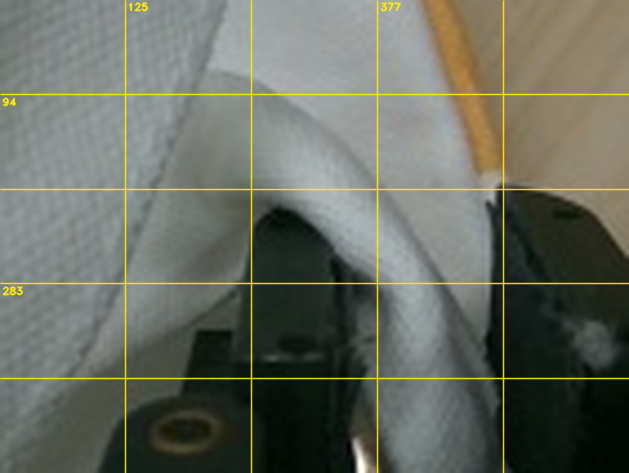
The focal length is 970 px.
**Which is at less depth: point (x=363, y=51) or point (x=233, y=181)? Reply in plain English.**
Point (x=233, y=181) is the nearer one.

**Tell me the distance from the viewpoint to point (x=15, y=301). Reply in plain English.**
The depth is 2.9 in.

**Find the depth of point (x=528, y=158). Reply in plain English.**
6.2 in from the camera.

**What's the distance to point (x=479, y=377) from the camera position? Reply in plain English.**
Approximately 3.6 in.

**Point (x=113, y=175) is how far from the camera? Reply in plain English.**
Looks like 3.1 in.

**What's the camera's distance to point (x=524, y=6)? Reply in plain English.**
Roughly 6.4 in from the viewpoint.

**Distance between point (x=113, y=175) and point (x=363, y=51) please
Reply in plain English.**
Somewhere around 2.0 in.

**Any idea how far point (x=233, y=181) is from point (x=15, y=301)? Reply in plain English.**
Straight line: 1.2 in.

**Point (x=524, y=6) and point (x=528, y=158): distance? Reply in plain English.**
1.1 in

